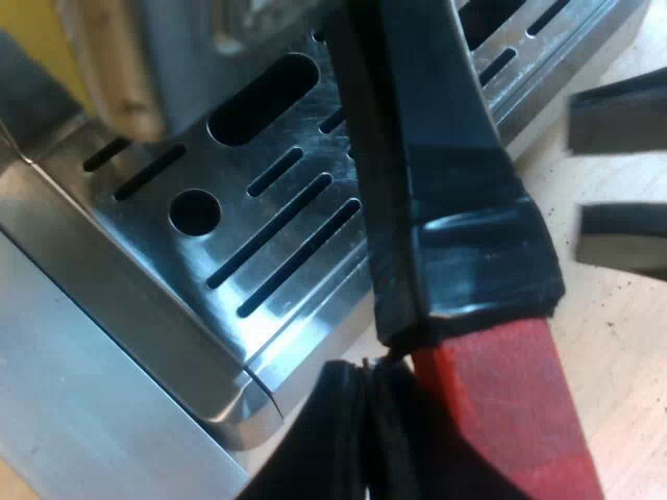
From the viewpoint of this photo, the point at (58, 288) is 23 centimetres away.
Out of the point at (471, 243) and the point at (590, 147), closest to the camera is the point at (471, 243).
The camera depth at the point at (411, 476) is 8 centimetres.
The photo places the point at (573, 77) at a depth of 30 centimetres.
The distance from the point at (590, 147) to the point at (471, 243) is 11 centimetres.
